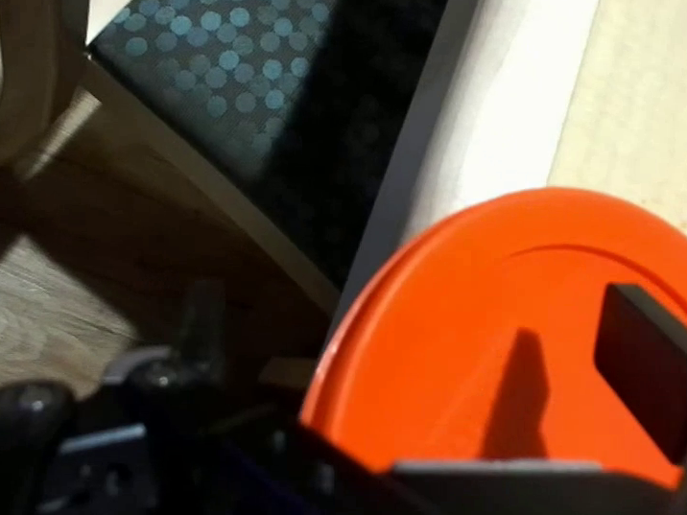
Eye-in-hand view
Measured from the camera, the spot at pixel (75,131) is 93.1 cm away.
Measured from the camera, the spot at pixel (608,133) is 21.3 cm away.
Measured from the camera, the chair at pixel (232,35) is 50.8 cm away.
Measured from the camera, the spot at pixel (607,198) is 19.4 cm away.
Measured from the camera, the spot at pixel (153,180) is 97.6 cm away.
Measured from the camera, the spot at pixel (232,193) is 55.2 cm away.
